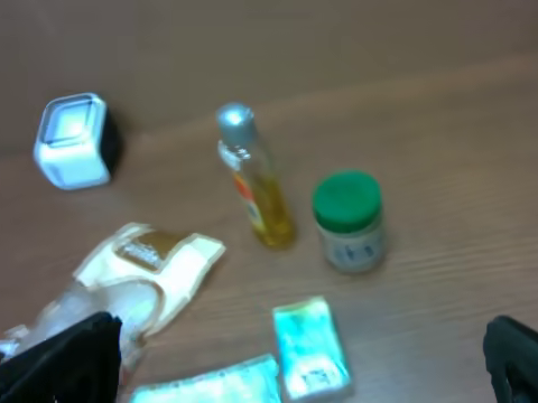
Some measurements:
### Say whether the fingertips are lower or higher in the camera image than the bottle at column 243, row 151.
lower

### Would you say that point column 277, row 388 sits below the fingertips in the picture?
yes

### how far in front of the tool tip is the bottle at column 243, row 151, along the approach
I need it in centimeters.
24.4

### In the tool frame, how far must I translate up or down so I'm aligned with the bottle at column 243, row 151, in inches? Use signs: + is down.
1.0

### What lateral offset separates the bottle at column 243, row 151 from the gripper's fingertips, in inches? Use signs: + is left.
2.5

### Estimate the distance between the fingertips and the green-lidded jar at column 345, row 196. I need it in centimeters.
25.0

